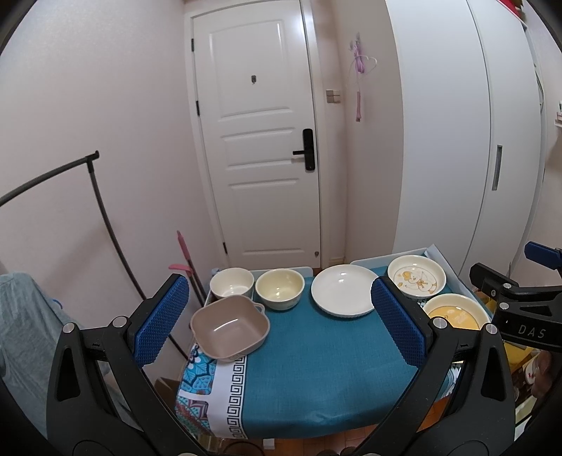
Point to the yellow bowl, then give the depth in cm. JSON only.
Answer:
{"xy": [280, 288], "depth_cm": 56.9}

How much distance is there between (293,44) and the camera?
1.007 meters

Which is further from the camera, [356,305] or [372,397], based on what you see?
[356,305]

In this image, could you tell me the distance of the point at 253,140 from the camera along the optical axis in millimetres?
1314

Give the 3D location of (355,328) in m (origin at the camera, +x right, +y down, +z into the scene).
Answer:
(0.178, 0.252, 0.446)

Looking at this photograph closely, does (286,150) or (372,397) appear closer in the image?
(372,397)

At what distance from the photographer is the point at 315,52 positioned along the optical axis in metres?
1.016

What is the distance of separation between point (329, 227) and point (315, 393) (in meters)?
1.245

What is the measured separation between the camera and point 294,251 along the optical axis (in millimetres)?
1613

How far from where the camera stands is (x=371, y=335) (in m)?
0.420

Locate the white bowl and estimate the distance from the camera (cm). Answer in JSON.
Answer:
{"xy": [232, 283], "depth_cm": 58.9}

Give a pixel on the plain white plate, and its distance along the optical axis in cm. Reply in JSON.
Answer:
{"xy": [344, 290], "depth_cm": 55.6}

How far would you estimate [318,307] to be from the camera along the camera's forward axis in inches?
20.79

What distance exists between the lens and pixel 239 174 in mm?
1424

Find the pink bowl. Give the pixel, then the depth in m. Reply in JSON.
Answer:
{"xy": [230, 327], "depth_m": 0.477}

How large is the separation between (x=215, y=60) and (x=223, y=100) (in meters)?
0.318

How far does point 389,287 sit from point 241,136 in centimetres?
139.5

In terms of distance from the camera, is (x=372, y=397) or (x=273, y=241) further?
(x=273, y=241)

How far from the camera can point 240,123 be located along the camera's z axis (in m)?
1.275

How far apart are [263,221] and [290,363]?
120.5cm

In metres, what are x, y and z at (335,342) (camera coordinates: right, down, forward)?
(0.123, 0.270, 0.420)
